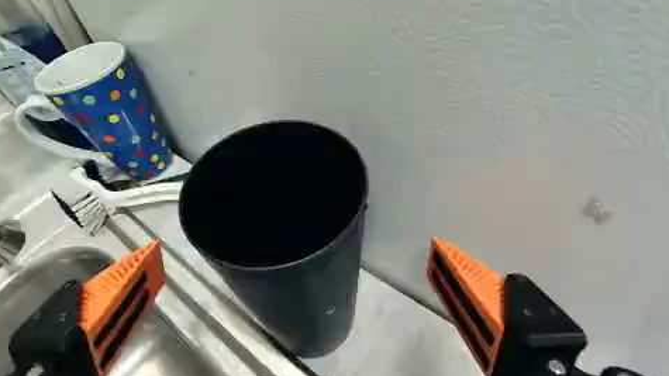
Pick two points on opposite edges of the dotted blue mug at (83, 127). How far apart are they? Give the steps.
Physical size ≈ 12.9 cm
Endpoints: (44, 147), (149, 95)
Size in pixels = sqrt((149 - 44)^2 + (147 - 95)^2) = 117 px
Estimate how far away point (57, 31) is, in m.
0.391
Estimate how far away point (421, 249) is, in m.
0.228
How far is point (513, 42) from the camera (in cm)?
11.4
